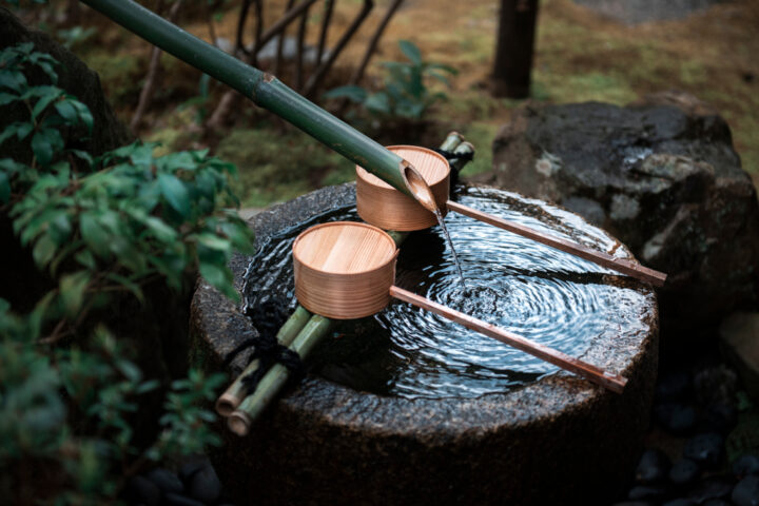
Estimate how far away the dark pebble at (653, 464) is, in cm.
322.1
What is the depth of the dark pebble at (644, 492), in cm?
308.4
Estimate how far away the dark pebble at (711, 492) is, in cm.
303.7
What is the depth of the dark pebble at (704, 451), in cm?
334.0
